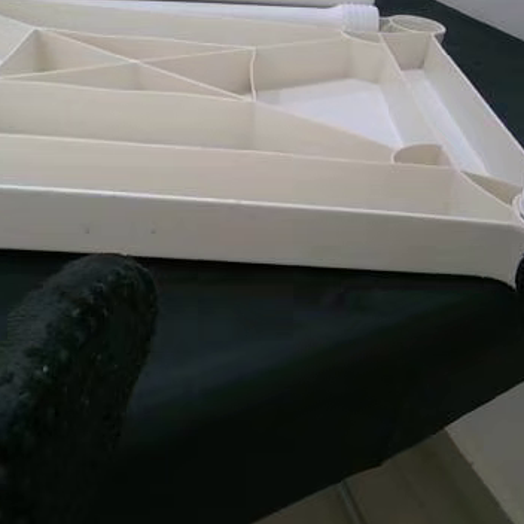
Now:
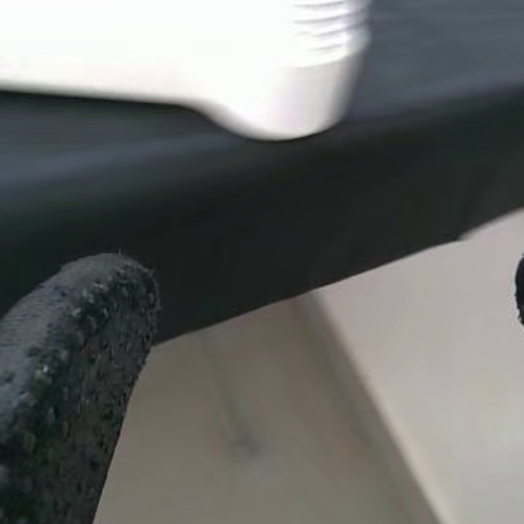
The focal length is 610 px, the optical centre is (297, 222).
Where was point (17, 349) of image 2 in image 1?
on the gripper
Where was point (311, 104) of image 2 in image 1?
out of view
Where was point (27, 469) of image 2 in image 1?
on the gripper
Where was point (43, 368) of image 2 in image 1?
on the gripper
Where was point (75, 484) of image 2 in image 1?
on the gripper
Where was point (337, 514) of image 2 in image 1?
out of view
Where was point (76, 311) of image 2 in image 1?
on the gripper
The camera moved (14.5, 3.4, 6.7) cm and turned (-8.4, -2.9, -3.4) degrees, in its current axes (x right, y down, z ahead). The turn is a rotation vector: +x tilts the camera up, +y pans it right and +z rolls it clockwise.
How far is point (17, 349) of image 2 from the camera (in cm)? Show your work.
In image 1: it moves with the camera, so can't triangulate
Estimated depth ≈ 6.6 cm
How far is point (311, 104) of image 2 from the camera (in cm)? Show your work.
In image 1: out of view, so can't triangulate
Estimated depth ≈ 23.1 cm
